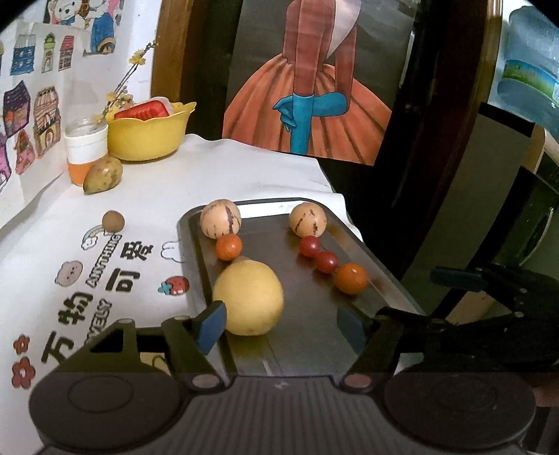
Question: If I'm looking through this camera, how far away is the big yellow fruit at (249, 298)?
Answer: Looks like 7 inches.

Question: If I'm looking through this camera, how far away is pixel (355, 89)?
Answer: Looks like 30 inches.

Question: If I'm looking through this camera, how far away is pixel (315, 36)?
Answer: Looks like 25 inches.

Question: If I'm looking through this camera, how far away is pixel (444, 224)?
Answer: Looks like 29 inches.

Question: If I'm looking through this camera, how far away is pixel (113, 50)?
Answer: Looks like 14 inches.

